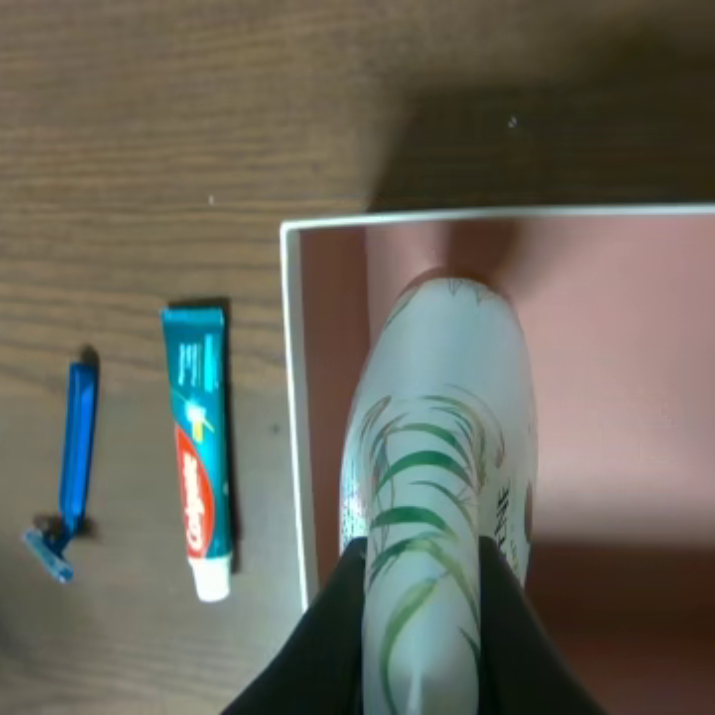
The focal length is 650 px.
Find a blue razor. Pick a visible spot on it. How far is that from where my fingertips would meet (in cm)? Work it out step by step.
Where the fingertips would meet: pixel (415, 591), depth: about 9.5 cm
Blue razor: pixel (50, 537), depth: about 35.4 cm
Ahead = object depth - fingertip depth = 35.4 - 9.5 = 25.9 cm
Right of the fingertips: about -20.2 cm
Down from the fingertips: about 6.6 cm
Distance = sqrt(ahead^2 + right^2 + down^2) = sqrt(25.9^2 + (-20.2)^2 + 6.6^2) = 33.5 cm
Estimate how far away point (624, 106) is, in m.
0.26
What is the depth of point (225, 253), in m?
0.30
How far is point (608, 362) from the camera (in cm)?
27.8
